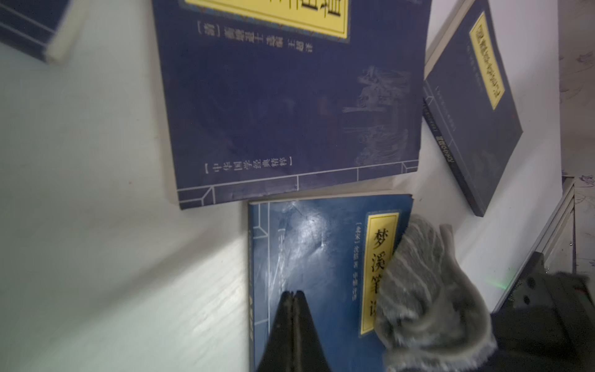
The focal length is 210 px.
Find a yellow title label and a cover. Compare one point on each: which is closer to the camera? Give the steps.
Yellow title label: at (480, 33), depth: about 21.1 cm
Cover: at (323, 244), depth: about 14.3 cm
Depths: 14.3 < 21.1
Answer: cover
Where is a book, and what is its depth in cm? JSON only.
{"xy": [292, 81], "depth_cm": 11.5}
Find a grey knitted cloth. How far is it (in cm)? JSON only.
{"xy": [432, 324], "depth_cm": 14.5}
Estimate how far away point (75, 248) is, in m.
0.092
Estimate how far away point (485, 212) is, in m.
0.259
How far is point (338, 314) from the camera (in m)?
0.160
